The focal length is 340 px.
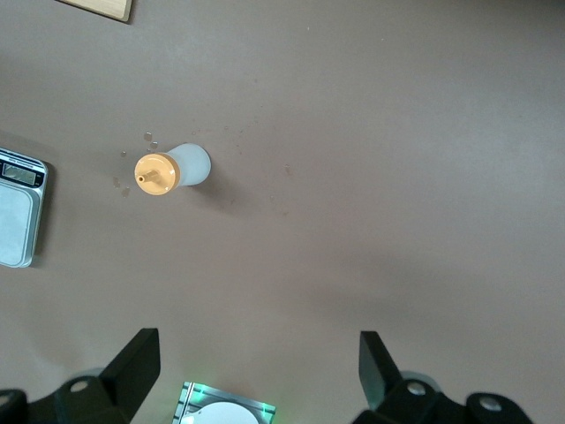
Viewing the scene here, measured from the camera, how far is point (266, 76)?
1.828 feet

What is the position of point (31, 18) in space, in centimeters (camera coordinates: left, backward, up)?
(40.7, -54.6, 31.4)

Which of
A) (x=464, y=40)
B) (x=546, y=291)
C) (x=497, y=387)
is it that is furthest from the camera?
(x=497, y=387)

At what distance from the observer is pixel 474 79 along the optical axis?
0.551m

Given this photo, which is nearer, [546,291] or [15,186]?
[15,186]

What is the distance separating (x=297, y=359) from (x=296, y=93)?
49.6 cm

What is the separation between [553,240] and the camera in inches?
23.85

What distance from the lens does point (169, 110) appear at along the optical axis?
1.879ft

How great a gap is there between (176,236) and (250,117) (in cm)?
25.0

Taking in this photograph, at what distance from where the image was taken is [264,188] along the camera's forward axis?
59.8 cm

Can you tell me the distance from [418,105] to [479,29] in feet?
0.473

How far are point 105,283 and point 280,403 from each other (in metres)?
0.421

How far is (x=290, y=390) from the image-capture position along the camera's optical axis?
0.686 m

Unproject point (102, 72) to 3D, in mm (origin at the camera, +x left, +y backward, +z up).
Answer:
(302, -562, 233)

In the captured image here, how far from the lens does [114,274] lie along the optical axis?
640 millimetres

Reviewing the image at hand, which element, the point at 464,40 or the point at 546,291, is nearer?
the point at 464,40

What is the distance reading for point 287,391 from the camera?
2.253 feet
